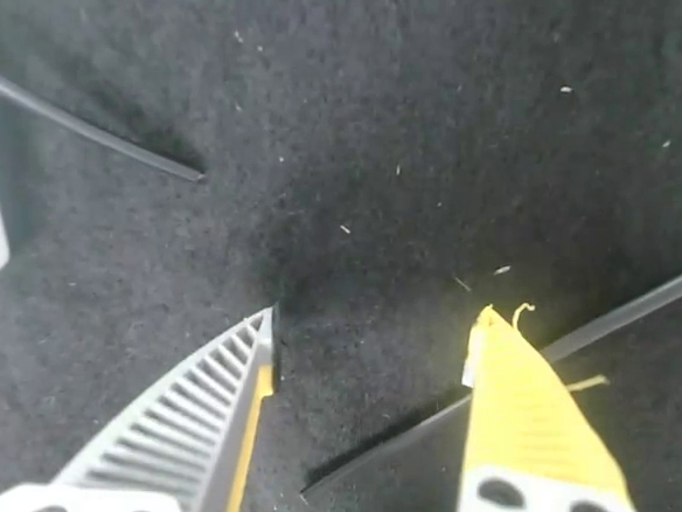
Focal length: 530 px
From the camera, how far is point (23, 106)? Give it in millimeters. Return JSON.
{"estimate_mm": 102}

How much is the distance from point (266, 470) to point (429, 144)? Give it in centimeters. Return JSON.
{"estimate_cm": 9.4}

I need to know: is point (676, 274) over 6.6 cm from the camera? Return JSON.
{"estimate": true}

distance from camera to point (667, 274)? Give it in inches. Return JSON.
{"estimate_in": 5.1}

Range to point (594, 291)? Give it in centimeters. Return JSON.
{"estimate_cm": 13.1}

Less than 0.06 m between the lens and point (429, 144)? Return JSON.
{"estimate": false}

